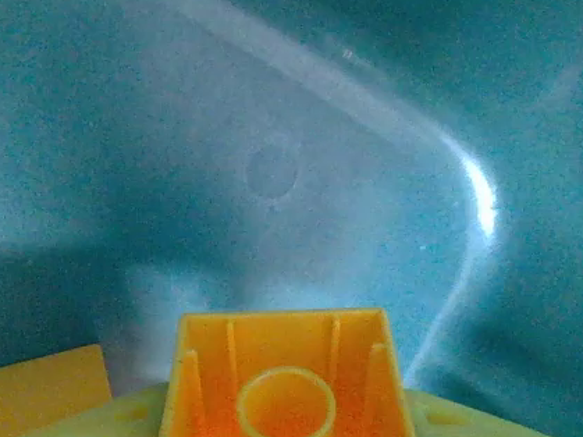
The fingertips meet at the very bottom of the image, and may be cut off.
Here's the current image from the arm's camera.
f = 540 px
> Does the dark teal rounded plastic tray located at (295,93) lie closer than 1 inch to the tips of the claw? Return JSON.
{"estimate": false}
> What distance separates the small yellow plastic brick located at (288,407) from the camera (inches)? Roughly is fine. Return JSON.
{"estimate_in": 3}
